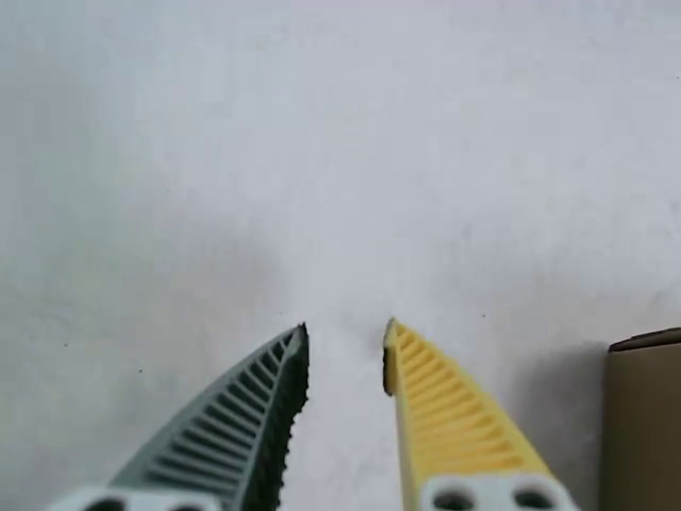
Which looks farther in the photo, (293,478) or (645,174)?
(645,174)

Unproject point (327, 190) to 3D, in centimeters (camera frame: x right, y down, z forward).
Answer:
(-0.6, -2.8, 20.3)

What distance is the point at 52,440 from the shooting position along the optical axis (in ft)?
0.553

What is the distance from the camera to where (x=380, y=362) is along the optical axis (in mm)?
189

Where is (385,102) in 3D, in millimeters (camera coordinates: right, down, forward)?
(20, -69, 217)

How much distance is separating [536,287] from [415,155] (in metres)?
0.077

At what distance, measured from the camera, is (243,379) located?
106mm

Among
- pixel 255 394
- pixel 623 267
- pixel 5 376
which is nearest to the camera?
pixel 255 394

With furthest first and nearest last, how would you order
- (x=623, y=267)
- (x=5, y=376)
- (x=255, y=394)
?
(x=623, y=267) → (x=5, y=376) → (x=255, y=394)

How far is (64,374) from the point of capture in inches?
6.85

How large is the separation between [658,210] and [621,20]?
10.3 cm

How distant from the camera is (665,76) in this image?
0.788 ft

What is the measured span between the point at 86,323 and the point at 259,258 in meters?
0.067

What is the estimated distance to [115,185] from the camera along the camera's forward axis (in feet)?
0.632

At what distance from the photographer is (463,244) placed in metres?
0.205

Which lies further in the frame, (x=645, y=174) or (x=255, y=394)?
(x=645, y=174)

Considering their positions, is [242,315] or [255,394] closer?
[255,394]

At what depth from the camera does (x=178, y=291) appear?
18.6 cm

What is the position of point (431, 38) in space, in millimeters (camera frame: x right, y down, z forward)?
(42, -103, 228)

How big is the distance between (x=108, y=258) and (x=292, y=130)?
3.57 inches

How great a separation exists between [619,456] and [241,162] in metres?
0.183

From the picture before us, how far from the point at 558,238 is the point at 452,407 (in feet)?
0.427

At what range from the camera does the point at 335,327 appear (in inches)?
7.48
